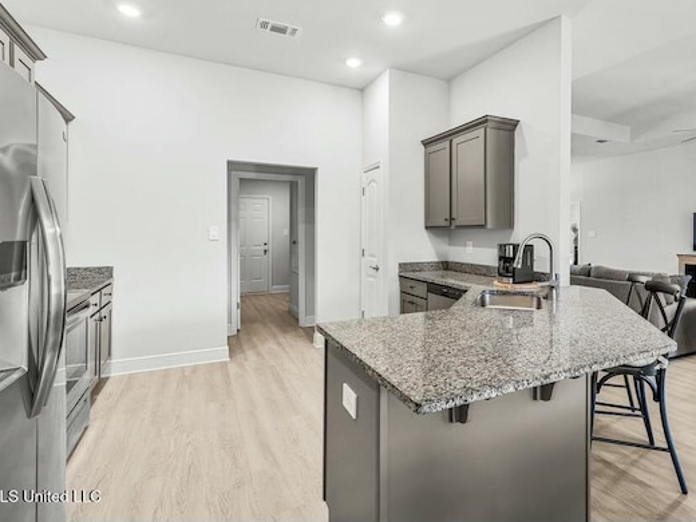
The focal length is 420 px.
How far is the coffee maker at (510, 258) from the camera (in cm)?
328.5
